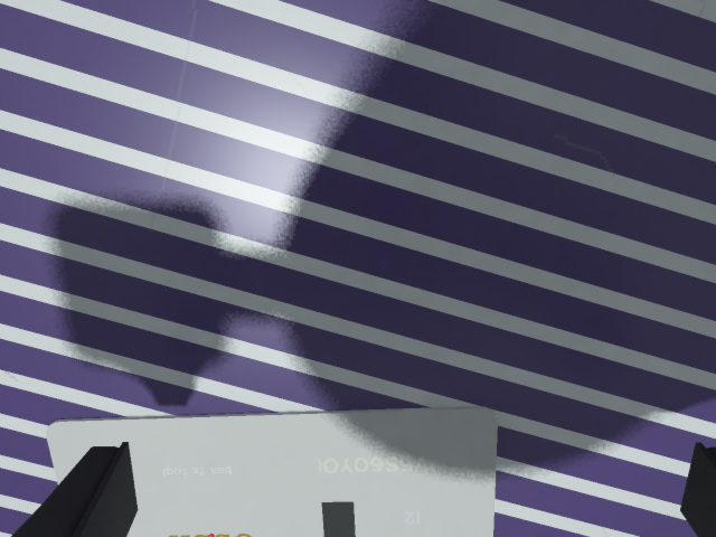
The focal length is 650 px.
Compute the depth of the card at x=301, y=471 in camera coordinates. 12.6 centimetres
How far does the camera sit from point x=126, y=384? 12.1 centimetres
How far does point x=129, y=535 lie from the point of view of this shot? 13.2 centimetres
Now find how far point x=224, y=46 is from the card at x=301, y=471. 7.9 centimetres
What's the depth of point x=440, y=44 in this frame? 10.0 centimetres
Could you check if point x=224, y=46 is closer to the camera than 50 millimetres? no
